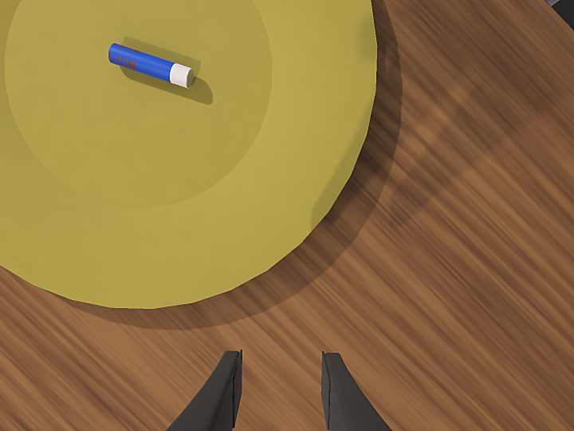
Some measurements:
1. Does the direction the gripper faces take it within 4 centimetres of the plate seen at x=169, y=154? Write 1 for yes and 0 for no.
0
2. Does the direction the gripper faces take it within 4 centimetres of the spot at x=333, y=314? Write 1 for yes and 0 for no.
1
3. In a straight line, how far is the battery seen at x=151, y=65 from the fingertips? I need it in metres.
The gap is 0.164 metres.
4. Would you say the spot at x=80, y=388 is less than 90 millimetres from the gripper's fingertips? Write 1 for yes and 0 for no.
0
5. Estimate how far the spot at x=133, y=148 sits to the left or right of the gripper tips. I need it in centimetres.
Best guess: 8.4 centimetres to the left.
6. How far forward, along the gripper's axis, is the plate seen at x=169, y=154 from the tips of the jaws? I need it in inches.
It's 3.1 inches.
